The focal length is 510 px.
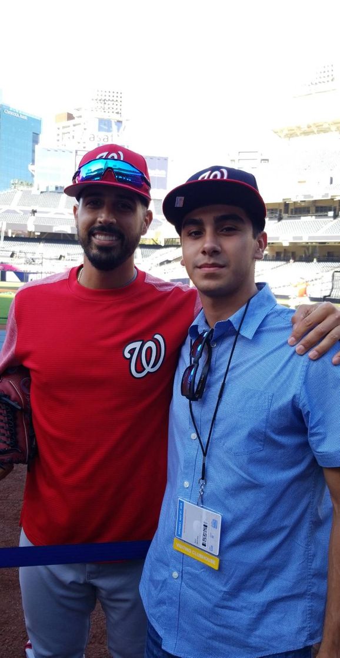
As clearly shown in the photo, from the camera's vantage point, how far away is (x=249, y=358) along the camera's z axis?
5.25 feet

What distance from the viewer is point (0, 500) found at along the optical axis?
5047 mm

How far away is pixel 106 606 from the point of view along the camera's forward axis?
2.24 meters

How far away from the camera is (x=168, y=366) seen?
7.03 feet

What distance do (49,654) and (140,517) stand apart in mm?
761

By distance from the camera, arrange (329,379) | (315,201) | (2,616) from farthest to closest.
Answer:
(315,201) > (2,616) > (329,379)

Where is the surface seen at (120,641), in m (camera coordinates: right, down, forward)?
(-0.22, 1.37, 2.23)

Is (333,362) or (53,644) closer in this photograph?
(333,362)

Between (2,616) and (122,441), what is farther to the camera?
(2,616)

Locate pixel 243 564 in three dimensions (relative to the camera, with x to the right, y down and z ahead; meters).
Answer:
(0.21, 0.69, 1.49)

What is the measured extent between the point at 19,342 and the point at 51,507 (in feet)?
2.36

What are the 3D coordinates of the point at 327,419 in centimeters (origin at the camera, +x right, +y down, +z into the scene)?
(44, 25, 142)

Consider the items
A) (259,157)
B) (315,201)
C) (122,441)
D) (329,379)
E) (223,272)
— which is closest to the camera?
(329,379)

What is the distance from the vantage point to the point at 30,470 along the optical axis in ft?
7.57

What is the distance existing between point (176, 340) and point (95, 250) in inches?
20.6

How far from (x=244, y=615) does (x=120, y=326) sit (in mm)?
1173

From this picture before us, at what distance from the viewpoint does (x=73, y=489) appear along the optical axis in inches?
83.0

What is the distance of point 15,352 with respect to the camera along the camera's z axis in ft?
7.33

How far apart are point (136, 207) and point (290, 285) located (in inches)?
1180

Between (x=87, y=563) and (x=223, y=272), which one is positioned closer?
(x=223, y=272)

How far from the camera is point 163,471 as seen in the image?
2.17 m

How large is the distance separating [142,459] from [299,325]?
94 cm

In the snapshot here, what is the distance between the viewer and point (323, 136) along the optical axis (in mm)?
51406
